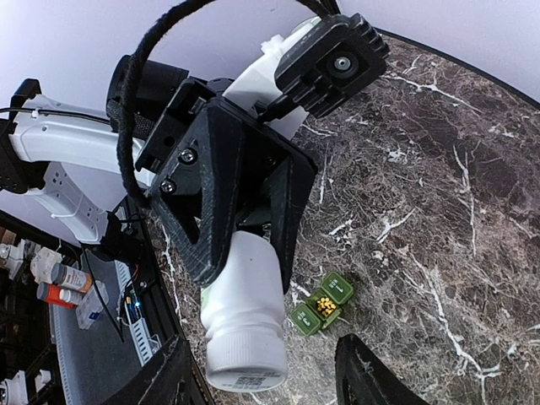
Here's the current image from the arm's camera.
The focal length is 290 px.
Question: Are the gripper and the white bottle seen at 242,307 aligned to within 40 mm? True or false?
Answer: True.

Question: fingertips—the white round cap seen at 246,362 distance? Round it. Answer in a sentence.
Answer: The white round cap seen at 246,362 is located 2 cm from the end effector's fingertips.

